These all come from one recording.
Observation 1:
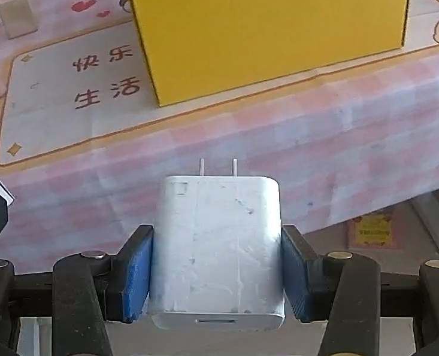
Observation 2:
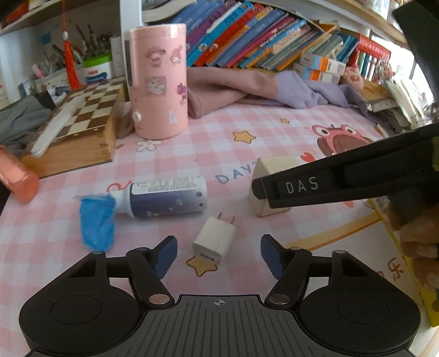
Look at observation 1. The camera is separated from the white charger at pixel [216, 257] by 12.8cm.
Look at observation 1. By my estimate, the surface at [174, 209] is 13.5cm from the camera.
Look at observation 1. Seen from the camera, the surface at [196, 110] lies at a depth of 36.5cm.
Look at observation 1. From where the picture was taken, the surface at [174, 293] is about 12.2cm away.
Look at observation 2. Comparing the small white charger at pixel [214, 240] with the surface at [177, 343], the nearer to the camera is the surface at [177, 343].
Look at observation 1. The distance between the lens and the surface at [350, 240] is 107.9cm.
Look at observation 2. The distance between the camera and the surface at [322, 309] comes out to 5.1cm.
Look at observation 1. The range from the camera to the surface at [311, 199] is 42.8cm.
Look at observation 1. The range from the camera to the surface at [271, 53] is 35.9cm.
